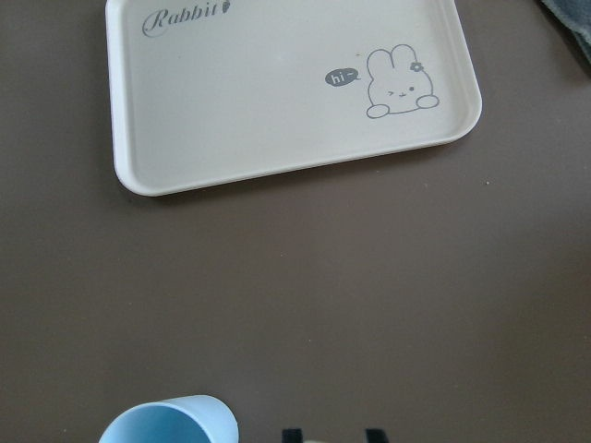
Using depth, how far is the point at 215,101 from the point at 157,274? 15.8 centimetres
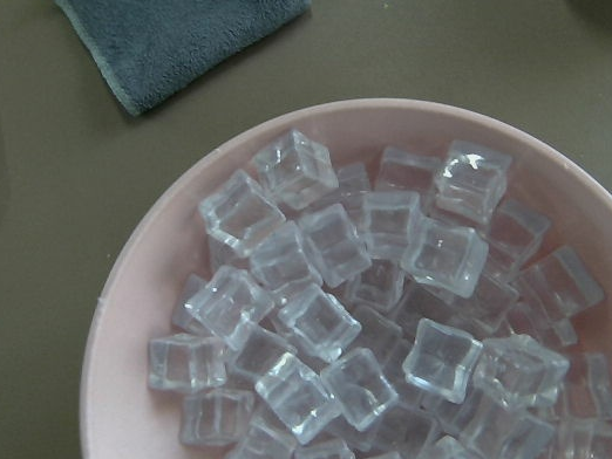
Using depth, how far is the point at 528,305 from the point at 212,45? 23.0 centimetres
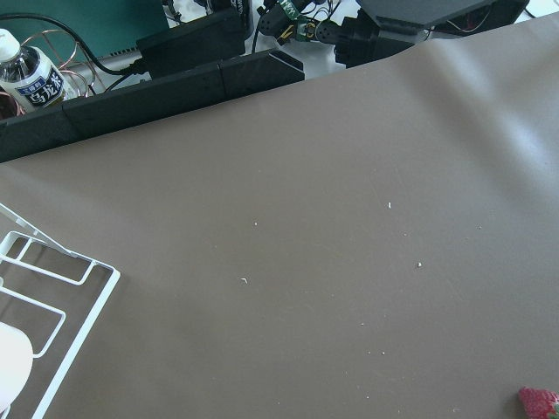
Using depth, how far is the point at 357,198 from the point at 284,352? 18.0 centimetres
